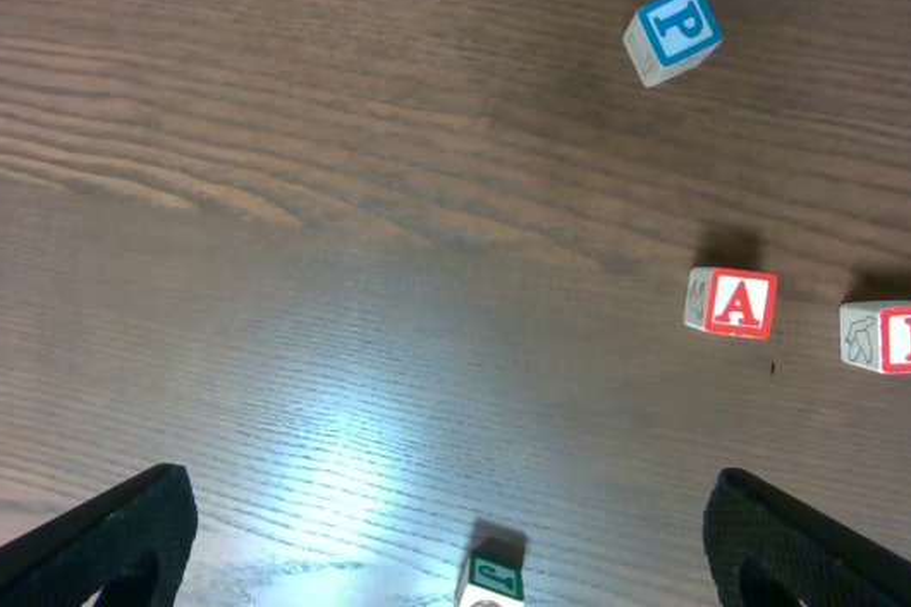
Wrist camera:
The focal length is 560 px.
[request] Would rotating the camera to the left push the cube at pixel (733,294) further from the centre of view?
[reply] yes
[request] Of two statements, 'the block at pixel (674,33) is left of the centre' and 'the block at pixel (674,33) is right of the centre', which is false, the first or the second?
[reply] the first
